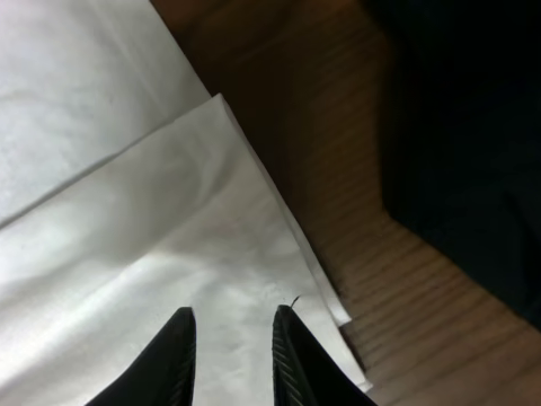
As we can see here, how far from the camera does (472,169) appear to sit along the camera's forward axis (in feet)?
0.39

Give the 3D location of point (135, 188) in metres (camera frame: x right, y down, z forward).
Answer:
(-0.053, -0.006, 0.139)

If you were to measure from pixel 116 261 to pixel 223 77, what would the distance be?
0.273ft

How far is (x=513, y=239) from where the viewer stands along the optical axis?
141 millimetres

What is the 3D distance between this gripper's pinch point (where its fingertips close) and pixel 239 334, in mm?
52

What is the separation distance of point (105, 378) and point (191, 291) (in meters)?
0.05

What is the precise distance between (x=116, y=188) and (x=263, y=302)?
73mm

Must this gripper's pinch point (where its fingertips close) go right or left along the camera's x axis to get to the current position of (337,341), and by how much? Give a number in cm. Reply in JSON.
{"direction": "right", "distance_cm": 3.6}

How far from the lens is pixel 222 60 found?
140 mm

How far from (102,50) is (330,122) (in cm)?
9.3

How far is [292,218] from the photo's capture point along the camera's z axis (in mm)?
145

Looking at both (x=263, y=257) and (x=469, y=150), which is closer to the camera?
(x=469, y=150)

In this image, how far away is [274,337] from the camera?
9.5cm

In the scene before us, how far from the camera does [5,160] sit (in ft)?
0.44

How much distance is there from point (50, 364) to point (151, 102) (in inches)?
4.44

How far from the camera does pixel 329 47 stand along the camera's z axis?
0.14m

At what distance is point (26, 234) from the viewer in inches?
5.33

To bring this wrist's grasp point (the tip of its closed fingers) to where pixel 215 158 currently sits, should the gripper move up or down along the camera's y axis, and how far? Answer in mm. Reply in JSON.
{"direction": "up", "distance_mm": 52}

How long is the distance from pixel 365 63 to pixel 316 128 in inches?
1.21

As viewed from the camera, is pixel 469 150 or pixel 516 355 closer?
pixel 469 150

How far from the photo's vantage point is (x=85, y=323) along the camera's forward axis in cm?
13.8

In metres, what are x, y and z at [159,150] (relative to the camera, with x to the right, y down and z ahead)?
(-0.043, -0.020, 0.139)

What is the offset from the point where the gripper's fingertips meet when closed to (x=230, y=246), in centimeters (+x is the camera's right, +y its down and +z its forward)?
(-0.6, -1.7, 4.8)

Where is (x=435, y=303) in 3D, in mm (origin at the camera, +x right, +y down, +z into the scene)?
(64, 40, 150)
